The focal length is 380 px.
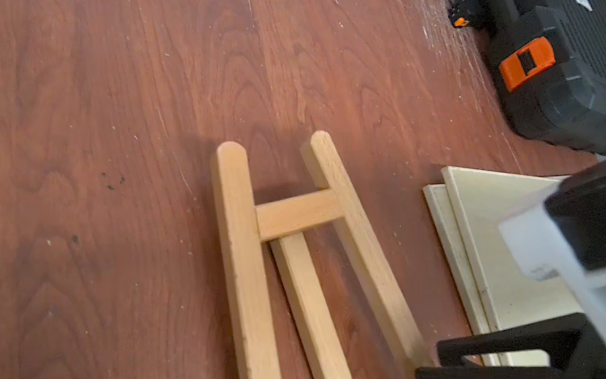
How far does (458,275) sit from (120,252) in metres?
0.28

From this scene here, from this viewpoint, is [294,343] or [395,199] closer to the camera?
[294,343]

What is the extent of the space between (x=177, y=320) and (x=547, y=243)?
0.18 meters

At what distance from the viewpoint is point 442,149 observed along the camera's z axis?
1.352 ft

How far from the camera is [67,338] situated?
0.534 ft

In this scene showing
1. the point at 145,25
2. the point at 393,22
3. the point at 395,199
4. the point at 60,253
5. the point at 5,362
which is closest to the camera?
the point at 5,362

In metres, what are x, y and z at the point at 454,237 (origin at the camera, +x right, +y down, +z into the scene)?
(0.132, 0.042, 0.360)

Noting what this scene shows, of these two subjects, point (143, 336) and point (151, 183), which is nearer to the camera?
point (143, 336)

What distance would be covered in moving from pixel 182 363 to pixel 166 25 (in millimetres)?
214

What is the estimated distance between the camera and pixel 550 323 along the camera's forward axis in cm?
21.1

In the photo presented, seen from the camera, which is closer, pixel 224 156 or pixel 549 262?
pixel 549 262

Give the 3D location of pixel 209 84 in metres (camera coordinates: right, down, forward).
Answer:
(-0.068, -0.069, 0.273)

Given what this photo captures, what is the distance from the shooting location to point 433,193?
1.195ft

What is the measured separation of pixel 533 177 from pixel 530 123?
2.68 inches

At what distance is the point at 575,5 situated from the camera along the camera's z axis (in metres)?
0.57

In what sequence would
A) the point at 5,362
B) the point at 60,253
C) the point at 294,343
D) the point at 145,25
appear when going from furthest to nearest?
1. the point at 145,25
2. the point at 294,343
3. the point at 60,253
4. the point at 5,362

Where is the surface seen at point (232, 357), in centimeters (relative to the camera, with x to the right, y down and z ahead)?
(-4.0, 8.9, 20.5)

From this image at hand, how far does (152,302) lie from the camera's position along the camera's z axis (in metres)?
0.19

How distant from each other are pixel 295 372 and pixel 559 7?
0.53 m

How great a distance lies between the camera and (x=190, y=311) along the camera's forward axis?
0.662 feet

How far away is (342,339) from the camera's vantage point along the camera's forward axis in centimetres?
25.2

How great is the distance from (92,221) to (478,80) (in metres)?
0.48

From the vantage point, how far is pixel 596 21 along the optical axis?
601 millimetres
